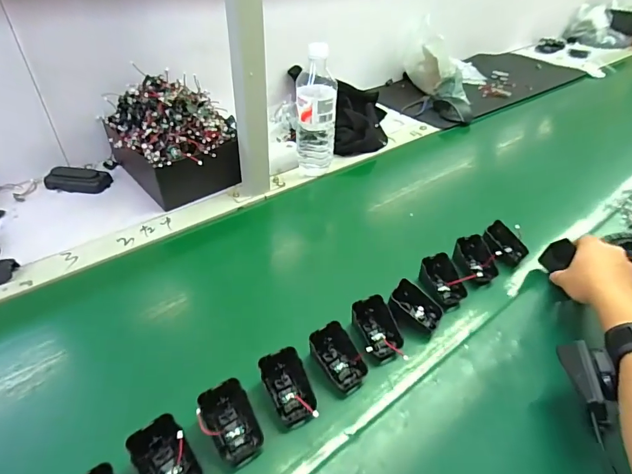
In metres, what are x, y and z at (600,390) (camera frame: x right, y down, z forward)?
(0.257, 0.138, 0.353)

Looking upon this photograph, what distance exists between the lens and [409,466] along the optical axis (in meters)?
0.37

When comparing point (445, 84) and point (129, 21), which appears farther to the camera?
point (445, 84)

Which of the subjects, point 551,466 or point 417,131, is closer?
point 551,466

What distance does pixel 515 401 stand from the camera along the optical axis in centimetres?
41.1

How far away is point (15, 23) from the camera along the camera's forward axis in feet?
1.92

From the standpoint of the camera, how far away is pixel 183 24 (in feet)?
2.34

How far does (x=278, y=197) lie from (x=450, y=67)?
65.3 cm

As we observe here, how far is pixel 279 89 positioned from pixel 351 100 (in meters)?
0.18

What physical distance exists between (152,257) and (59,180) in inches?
9.11

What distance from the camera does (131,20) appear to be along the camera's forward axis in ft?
2.23

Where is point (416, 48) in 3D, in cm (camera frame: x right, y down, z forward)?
(29.0, -54.5, 113.3)

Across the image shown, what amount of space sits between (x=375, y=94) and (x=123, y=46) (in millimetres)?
521

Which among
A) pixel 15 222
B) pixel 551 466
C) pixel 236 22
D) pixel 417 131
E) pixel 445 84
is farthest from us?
pixel 445 84

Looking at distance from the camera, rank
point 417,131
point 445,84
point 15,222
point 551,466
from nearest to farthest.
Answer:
point 551,466 < point 15,222 < point 417,131 < point 445,84

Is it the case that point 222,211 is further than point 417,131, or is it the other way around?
point 417,131

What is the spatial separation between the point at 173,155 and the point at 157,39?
0.855 feet

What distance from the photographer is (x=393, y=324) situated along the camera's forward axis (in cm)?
47.1

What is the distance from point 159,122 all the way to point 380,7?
26.86 inches

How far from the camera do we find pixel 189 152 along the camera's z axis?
622 millimetres

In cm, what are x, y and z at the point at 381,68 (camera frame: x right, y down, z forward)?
(18.6, -47.7, 111.0)

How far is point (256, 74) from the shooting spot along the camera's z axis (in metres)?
0.56

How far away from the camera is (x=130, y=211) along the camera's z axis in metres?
0.68
